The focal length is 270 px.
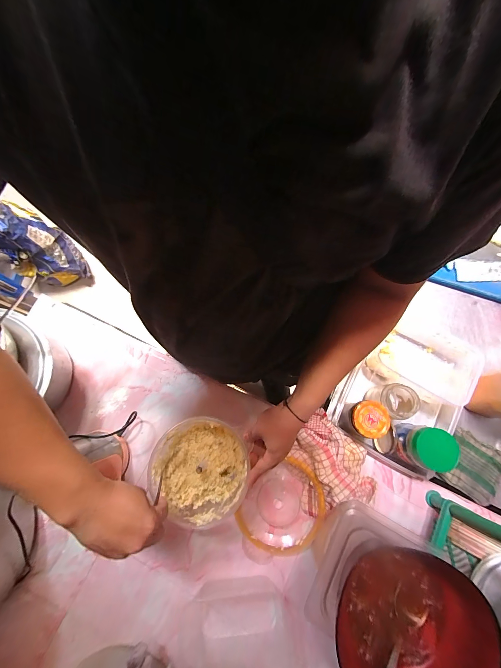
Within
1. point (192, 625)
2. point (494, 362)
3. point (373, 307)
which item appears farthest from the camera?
point (494, 362)

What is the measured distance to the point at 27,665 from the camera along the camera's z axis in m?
0.477

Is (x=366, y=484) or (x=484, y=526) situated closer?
(x=484, y=526)

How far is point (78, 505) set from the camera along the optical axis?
0.296m

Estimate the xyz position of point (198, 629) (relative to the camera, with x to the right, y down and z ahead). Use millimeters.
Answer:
(-94, 530, 480)

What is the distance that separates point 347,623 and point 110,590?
1.416 ft

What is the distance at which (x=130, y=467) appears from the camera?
554 mm

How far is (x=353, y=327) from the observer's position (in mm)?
374

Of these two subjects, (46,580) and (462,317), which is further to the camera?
(462,317)

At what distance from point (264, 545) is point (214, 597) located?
0.129 metres

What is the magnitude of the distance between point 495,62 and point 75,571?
2.699ft

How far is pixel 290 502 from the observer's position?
0.525 meters

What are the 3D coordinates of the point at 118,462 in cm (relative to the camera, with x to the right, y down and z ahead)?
(-25.8, 25.2, 52.5)

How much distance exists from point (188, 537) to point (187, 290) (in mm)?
518

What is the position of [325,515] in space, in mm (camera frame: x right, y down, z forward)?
(142, 344, 508)

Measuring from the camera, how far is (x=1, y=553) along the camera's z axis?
1.450 feet

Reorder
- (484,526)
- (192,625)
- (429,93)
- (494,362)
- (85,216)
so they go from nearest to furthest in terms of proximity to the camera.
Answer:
(429,93)
(85,216)
(484,526)
(192,625)
(494,362)

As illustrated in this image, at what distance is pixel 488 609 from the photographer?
304 millimetres

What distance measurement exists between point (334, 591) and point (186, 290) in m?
0.460

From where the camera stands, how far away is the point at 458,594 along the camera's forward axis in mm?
335

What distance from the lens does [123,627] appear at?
484mm

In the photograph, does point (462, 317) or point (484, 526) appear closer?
point (484, 526)

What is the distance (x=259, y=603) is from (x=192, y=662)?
5.49 inches
